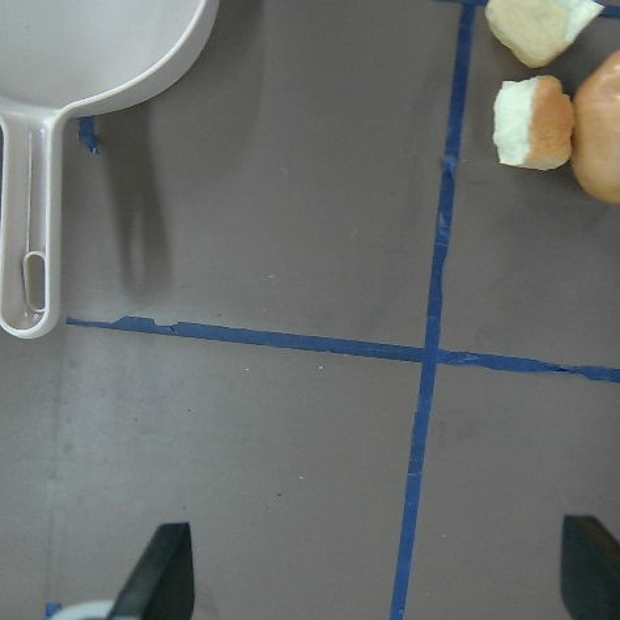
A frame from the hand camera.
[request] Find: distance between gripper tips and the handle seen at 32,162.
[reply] The straight-line distance between the gripper tips and the handle seen at 32,162 is 11.3 in.
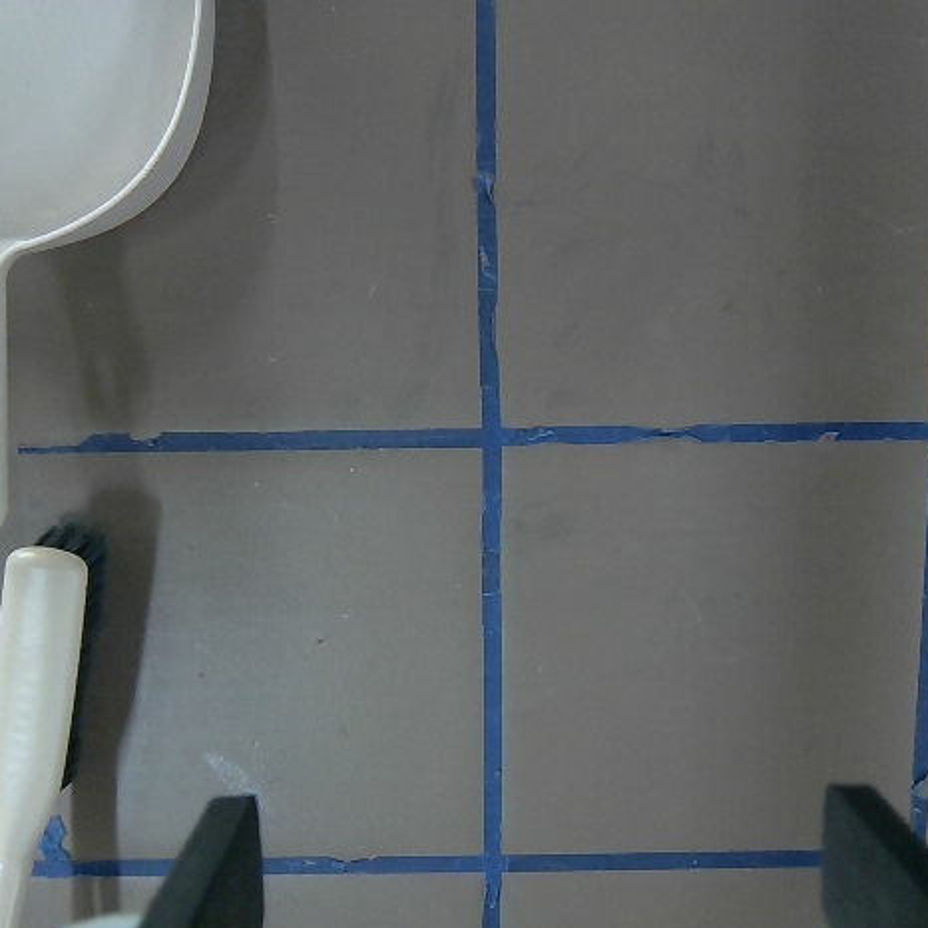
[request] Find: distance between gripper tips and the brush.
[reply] The straight-line distance between the gripper tips and the brush is 13.9 in.
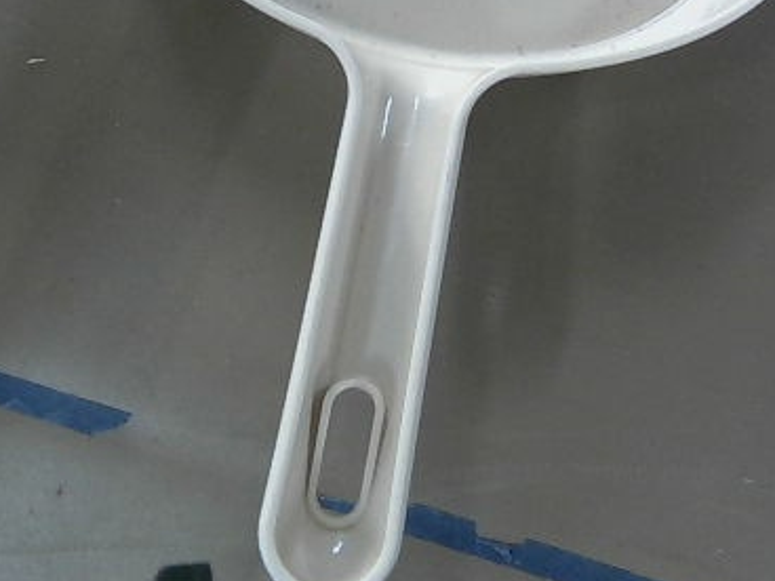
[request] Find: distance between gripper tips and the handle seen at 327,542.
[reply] The straight-line distance between the gripper tips and the handle is 2.8 in.
